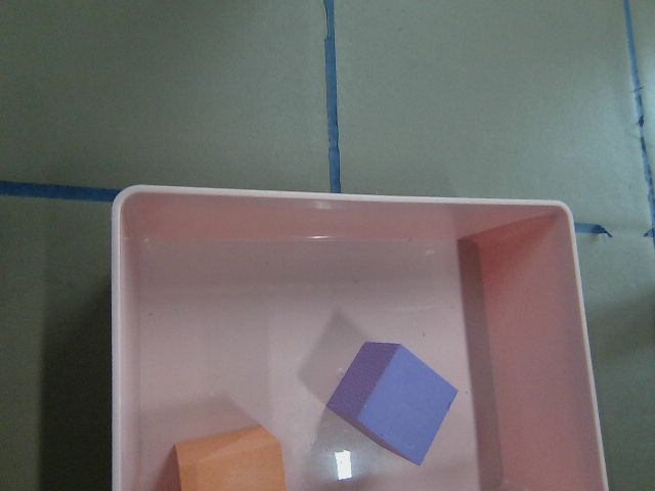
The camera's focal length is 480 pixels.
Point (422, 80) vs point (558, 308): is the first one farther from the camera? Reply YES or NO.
YES.
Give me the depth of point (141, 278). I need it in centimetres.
34.9
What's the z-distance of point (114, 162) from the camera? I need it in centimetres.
35.9
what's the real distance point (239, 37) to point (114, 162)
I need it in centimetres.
15.5
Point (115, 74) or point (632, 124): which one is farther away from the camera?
point (632, 124)
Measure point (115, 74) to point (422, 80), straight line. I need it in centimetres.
28.0
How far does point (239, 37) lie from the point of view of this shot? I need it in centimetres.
41.2
